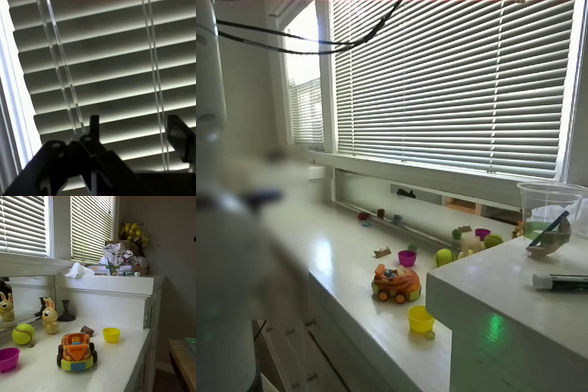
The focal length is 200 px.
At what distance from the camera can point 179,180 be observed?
9.0cm

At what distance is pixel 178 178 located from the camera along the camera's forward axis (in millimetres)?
91

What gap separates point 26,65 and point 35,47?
2.5 centimetres

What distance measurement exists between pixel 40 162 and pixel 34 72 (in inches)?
6.78

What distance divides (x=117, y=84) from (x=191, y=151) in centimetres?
13.9

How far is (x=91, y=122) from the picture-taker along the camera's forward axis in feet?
0.49

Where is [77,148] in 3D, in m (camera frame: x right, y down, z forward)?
(-0.012, 0.031, 0.120)

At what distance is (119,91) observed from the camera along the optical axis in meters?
0.25

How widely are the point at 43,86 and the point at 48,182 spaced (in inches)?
6.91

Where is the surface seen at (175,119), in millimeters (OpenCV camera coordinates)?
(59, 17, 153)

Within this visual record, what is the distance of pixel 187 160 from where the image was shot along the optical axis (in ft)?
0.44

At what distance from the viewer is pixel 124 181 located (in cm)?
7.9

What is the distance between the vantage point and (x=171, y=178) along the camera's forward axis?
0.09 m

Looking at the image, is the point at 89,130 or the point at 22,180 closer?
the point at 22,180

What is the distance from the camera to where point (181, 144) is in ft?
0.46

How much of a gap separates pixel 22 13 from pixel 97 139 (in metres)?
0.19

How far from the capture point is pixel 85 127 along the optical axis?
25.8cm

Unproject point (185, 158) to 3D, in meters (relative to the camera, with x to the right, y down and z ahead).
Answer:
(0.059, 0.041, 0.135)
